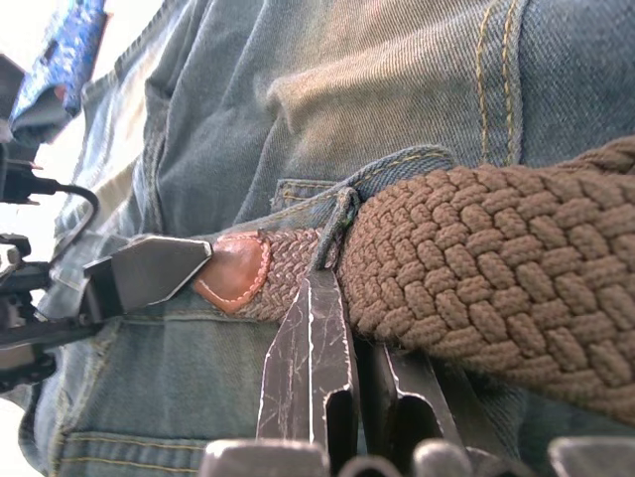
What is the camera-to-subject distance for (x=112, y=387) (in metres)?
0.164

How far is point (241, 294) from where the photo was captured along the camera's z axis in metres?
0.129

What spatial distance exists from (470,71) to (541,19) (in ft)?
0.060

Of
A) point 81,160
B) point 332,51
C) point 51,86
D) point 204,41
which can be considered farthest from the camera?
point 51,86

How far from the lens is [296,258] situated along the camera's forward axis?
120mm

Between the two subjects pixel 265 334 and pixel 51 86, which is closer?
pixel 265 334

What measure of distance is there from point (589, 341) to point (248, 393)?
100 millimetres

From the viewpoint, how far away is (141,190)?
22.7 cm

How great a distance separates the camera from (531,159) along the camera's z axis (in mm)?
95

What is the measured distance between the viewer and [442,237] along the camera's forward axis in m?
0.063

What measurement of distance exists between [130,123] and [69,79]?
0.865 feet

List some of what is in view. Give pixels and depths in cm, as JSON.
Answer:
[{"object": "braided belt", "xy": [475, 269], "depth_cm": 5.9}]

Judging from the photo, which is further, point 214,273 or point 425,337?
point 214,273

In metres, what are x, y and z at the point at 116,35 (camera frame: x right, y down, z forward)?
(-0.249, -0.248, 0.479)

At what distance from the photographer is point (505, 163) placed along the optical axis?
0.098m

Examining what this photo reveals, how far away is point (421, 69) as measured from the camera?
0.380ft

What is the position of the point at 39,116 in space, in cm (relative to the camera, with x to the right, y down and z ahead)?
(-41.4, -17.7, 57.5)

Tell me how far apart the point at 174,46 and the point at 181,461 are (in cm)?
22.5
